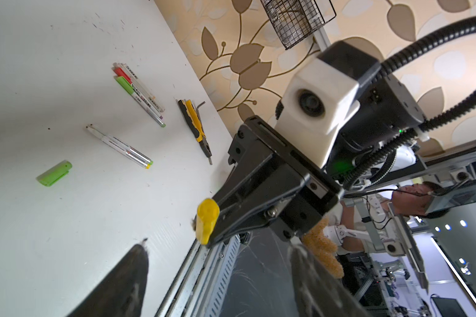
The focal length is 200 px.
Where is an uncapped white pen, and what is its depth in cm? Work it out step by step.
Location: (120, 147)
Endpoints: (86, 126), (150, 165)
Apparent span = √((150 - 86)² + (165 - 126)²) = 75 px
Real span ≈ 13.3 cm
Depth = focal length · real span / apparent span = 200 · 13.3 / 75 = 35.5 cm
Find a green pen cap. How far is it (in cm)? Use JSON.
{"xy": [54, 173], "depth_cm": 28.3}
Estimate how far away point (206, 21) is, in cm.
74.6
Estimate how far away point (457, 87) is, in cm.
57.3
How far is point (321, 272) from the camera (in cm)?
7.3
